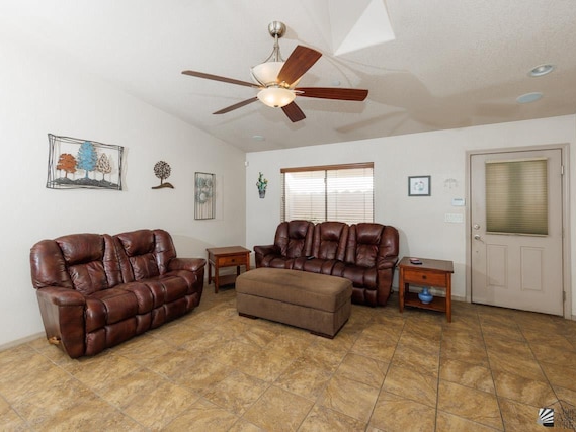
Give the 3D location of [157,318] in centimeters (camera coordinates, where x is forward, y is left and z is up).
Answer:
(301, 143, -112)

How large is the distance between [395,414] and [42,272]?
324 cm

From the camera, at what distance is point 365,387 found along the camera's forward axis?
208cm

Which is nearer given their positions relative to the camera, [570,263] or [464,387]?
[464,387]

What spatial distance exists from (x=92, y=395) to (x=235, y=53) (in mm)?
3048

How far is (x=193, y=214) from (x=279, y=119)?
83.6 inches

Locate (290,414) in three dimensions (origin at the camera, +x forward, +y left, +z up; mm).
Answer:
(1838, -14, -1328)

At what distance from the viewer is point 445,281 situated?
10.6ft

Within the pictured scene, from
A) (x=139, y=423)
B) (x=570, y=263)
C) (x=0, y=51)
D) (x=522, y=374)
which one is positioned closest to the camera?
(x=139, y=423)

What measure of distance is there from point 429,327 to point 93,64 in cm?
480

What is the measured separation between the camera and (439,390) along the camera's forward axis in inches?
80.7

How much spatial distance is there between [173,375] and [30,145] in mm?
2742

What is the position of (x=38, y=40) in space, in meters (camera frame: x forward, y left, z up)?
(2.76, 2.49, 1.75)

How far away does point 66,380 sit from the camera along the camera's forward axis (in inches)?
86.6

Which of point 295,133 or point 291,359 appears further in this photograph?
point 295,133

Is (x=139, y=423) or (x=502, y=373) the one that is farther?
(x=502, y=373)

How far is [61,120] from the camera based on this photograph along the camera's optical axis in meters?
3.08

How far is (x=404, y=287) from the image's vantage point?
3572 millimetres

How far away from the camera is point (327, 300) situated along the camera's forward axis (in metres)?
2.84

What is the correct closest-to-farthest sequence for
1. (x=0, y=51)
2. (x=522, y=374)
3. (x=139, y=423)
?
(x=139, y=423), (x=522, y=374), (x=0, y=51)

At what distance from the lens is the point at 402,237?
4353 millimetres

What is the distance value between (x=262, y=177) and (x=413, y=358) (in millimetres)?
4119

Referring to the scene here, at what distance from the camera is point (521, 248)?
358 cm
